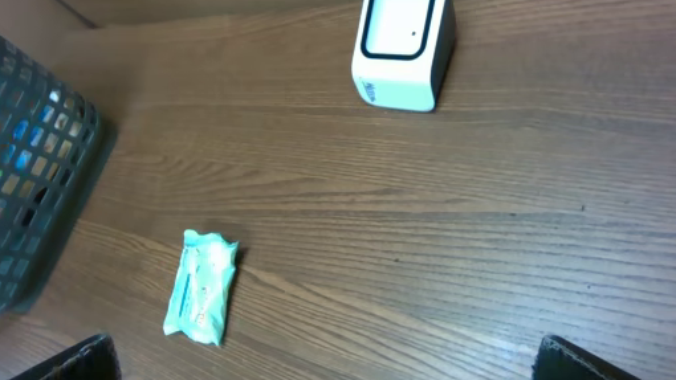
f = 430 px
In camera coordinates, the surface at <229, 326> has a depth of 48 cm.
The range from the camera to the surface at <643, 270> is 34 cm.
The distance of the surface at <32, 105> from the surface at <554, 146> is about 64 cm.
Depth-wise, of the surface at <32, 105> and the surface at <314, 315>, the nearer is the surface at <314, 315>.
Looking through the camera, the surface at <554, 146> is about 41 cm away.
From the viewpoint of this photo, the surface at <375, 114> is 50 cm away.
